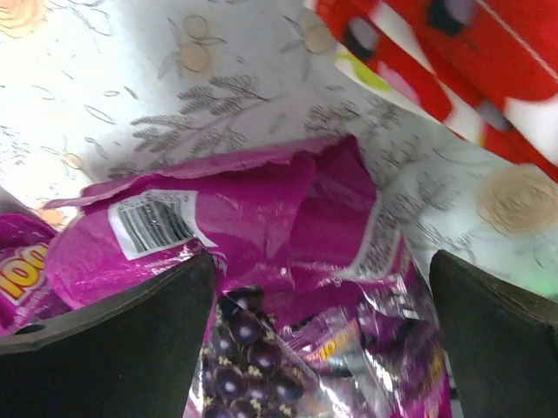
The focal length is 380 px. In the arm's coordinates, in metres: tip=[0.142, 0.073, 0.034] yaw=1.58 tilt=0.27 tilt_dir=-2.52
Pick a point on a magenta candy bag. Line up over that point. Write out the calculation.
Magenta candy bag: at (299, 219)
Spot straight below the gripper: (321, 259)
Error right in the image ≈ -0.006 m
Error up in the image ≈ 0.024 m
Image right, in the arm's axes = (cos(yaw), sin(yaw)) = (cos(1.58), sin(1.58)) = (-0.009, 1.000)
Image up, in the arm's axes = (-sin(yaw), cos(yaw)) = (-1.000, -0.009)
Move = error right · image right + error up · image up = -0.006 · (-0.009, 1.000) + 0.024 · (-1.000, -0.009) = (-0.024, -0.006) m
Target = tip + move = (0.142, 0.073) + (-0.024, -0.006) = (0.118, 0.067) m
Distance to move = √((-0.024)² + (-0.006)²) = 0.025 m
Lined up before the move (within 0.02 m)? 0.025 ≥ 0.02, so no
